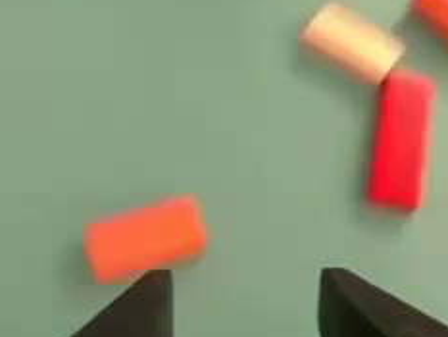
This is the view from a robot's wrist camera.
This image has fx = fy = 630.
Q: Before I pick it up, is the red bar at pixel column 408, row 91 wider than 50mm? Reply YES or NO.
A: NO
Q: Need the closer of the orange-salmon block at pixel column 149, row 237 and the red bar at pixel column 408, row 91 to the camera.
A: The closer one is the orange-salmon block.
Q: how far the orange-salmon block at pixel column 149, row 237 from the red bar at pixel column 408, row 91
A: Around 191mm, point to point.
